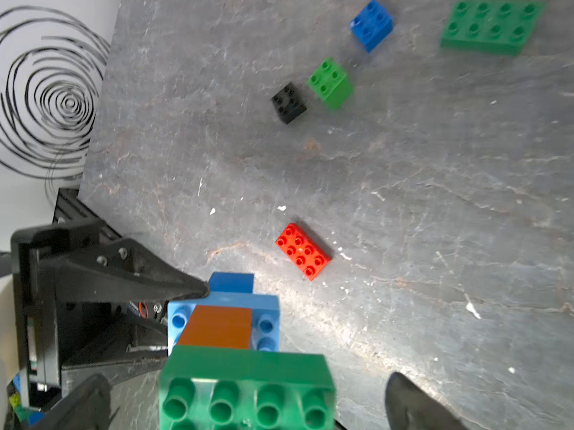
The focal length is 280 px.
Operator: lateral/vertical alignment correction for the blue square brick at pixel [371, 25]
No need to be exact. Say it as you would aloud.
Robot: thirteen centimetres right, thirteen centimetres up
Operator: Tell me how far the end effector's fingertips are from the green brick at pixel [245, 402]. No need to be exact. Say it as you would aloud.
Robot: one centimetre
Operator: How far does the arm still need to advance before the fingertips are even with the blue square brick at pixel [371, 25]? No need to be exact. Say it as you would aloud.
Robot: twenty-nine centimetres
